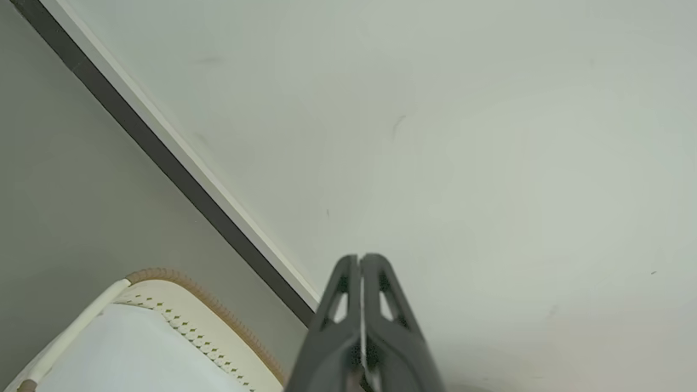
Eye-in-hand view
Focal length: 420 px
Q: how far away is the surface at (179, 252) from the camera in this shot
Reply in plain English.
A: The depth of the surface at (179, 252) is 645 millimeters.
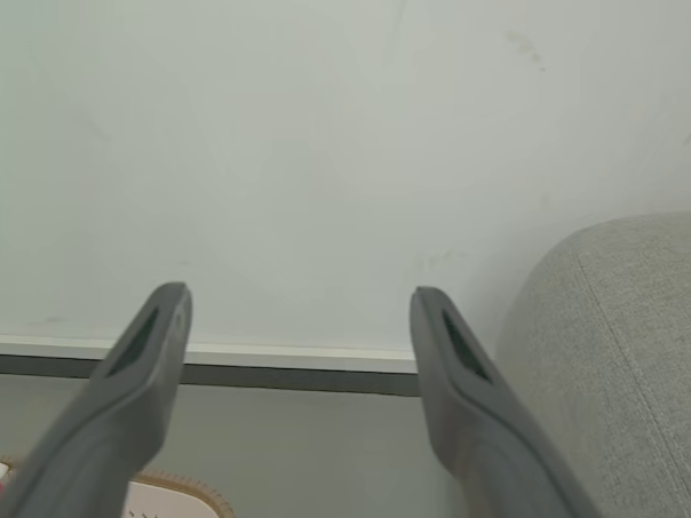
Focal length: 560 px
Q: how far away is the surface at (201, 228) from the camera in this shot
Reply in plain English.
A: The depth of the surface at (201, 228) is 622 millimeters.
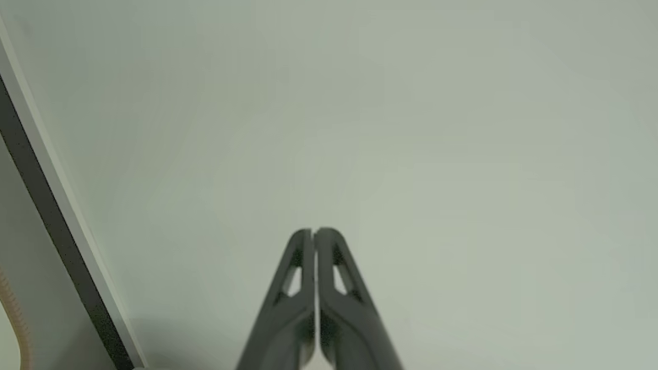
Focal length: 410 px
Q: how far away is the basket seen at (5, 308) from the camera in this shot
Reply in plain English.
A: The depth of the basket seen at (5, 308) is 404 millimeters.
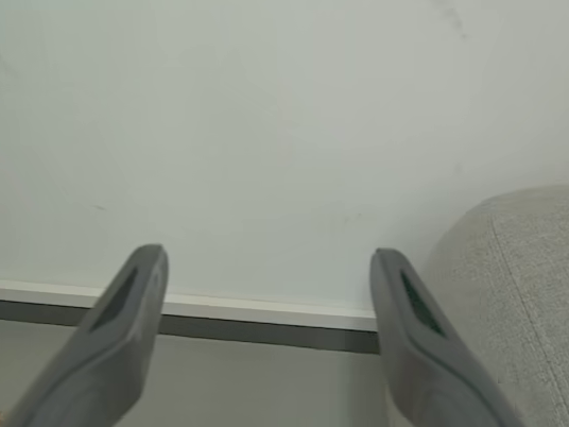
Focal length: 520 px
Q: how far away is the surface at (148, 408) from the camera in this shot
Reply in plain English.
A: The depth of the surface at (148, 408) is 601 millimeters.
